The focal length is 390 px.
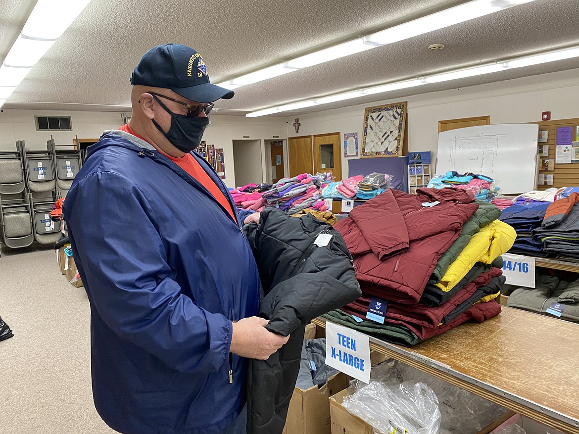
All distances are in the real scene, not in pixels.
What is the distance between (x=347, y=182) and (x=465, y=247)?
3540 millimetres

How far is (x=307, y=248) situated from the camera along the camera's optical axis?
51.5 inches

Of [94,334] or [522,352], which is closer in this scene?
[94,334]

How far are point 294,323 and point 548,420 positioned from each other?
725 millimetres

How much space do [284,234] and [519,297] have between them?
172cm

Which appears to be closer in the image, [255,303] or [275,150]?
[255,303]

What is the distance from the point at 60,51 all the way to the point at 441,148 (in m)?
6.64

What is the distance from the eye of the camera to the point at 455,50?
487 cm

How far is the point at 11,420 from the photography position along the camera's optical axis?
2.54m

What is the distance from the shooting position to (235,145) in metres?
12.6

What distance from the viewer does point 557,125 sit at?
21.2 feet

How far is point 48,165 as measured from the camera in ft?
26.5

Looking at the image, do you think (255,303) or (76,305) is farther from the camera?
(76,305)

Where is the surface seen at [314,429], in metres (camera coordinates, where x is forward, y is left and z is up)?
(1.88, -0.12, -1.03)

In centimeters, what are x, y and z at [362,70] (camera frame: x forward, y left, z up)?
(564, -106, 213)

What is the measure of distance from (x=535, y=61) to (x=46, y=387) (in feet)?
21.8

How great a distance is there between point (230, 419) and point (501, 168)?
279 inches

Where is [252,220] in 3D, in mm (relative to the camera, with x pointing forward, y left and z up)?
(1525, 145, -16)

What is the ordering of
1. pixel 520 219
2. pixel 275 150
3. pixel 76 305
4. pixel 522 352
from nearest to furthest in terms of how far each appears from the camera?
pixel 522 352, pixel 520 219, pixel 76 305, pixel 275 150

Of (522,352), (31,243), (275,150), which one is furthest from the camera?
(275,150)

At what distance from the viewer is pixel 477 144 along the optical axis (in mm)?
7215

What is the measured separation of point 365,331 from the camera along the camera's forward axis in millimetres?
1557

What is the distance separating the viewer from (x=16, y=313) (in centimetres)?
452
